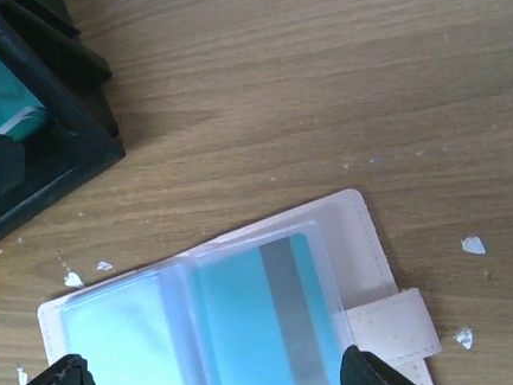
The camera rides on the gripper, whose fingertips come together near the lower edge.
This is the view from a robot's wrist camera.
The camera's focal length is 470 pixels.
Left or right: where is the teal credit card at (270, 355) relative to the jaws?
I'd say right.
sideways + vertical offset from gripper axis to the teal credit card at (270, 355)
It's 19 mm to the right and 47 mm down in the gripper's frame.
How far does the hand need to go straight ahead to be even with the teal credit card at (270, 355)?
Close to 58 mm.
